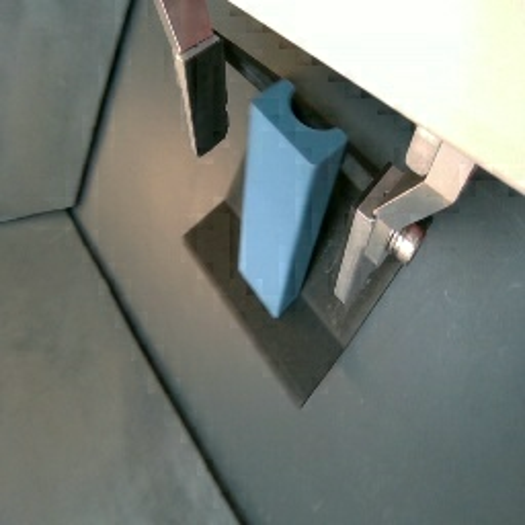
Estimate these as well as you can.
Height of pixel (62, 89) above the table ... 3.1 centimetres
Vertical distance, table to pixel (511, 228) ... 0.0 centimetres
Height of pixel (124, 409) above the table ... 3.4 centimetres
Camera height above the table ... 20.2 centimetres
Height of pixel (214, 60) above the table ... 9.3 centimetres
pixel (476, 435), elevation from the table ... 0.0 centimetres
